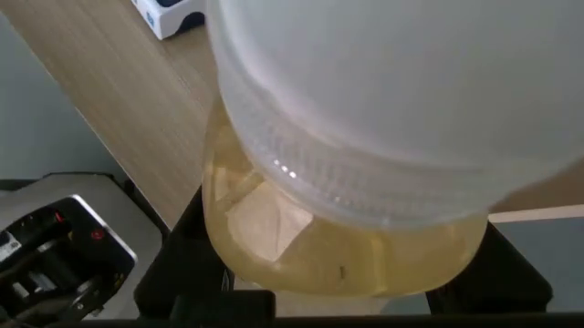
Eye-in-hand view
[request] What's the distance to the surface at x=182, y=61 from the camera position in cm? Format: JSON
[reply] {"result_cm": 45.4}
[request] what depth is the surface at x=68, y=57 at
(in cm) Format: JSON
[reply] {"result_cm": 41.4}
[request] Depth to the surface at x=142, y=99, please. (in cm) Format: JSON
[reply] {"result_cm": 42.3}
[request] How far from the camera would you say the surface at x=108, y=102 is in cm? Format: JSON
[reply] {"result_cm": 41.0}
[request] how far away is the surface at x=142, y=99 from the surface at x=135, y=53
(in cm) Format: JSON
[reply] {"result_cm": 7.7}
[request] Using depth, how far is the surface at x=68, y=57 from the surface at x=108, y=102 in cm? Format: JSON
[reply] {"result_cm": 8.7}
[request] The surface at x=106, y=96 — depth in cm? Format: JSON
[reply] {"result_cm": 41.2}
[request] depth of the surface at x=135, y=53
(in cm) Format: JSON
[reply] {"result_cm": 44.0}
